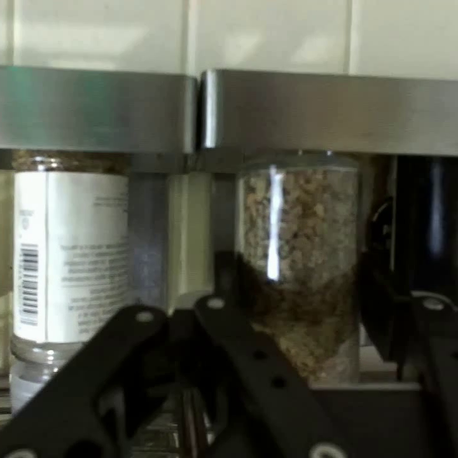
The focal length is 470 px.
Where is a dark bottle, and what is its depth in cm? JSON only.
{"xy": [448, 215], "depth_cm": 18.3}
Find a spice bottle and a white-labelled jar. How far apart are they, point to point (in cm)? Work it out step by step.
Spice bottle: pixel (298, 215), depth ≈ 14.0 cm
White-labelled jar: pixel (72, 254), depth ≈ 15.6 cm
Difference across the image ≈ 7.3 cm
Depth difference = 15.6 - 14.0 = 1.6 cm
Total distance = √(difference across the image² + depth difference²) = √(7.3² + 1.6²) = 7.5 cm
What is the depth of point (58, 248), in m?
0.155
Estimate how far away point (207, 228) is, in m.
0.235
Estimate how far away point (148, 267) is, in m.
0.232
